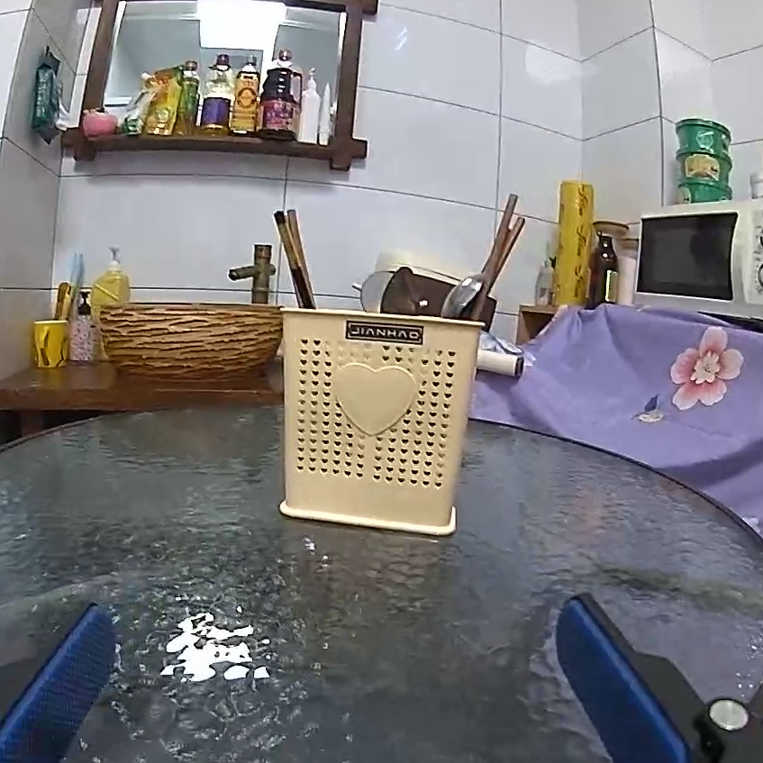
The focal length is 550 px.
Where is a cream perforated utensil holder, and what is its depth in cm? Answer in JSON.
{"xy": [375, 389], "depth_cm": 38.6}
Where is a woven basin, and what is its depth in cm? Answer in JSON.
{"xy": [159, 340], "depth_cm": 95.3}
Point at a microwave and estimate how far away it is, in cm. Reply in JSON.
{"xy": [710, 258], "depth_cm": 91.7}
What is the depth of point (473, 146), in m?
1.39
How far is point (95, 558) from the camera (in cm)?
33.0
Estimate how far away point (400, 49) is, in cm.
127.2
